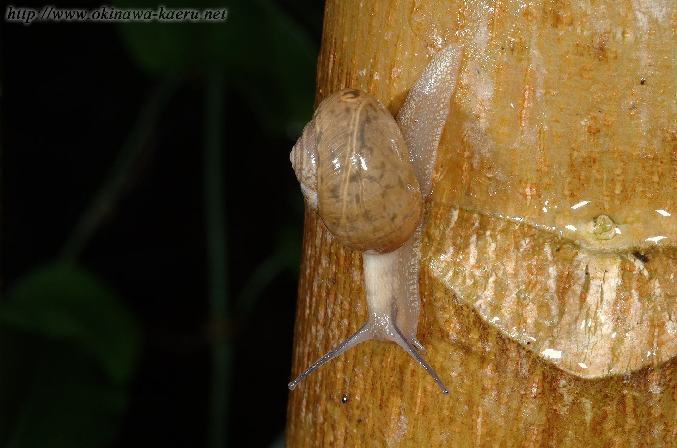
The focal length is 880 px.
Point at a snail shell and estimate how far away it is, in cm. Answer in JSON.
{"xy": [359, 173], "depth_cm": 10.7}
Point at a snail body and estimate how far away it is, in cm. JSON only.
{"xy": [378, 193], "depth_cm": 10.6}
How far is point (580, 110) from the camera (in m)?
0.10
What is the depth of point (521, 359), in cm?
9.9
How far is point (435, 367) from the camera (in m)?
0.10
